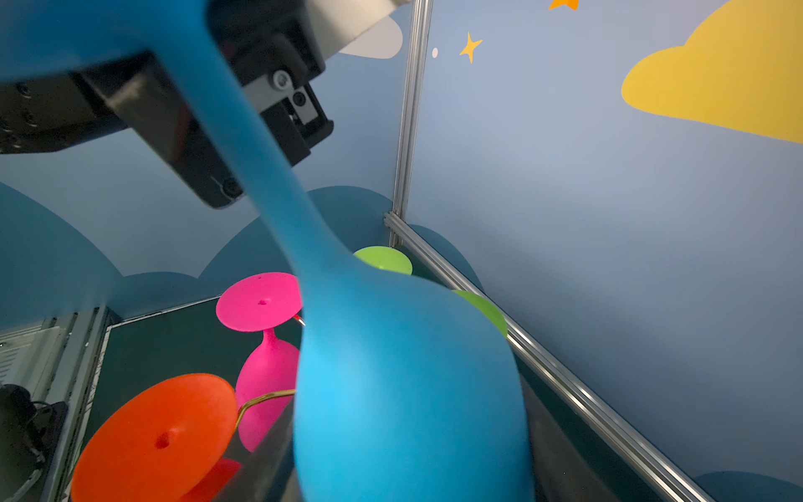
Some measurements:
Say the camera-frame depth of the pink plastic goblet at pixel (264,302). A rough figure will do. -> It's roughly 26 cm from the lens.
